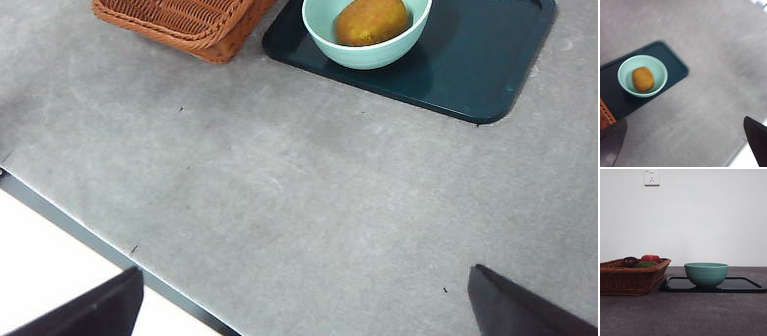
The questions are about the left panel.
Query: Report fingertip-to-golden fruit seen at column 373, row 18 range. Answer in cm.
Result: 33.9 centimetres
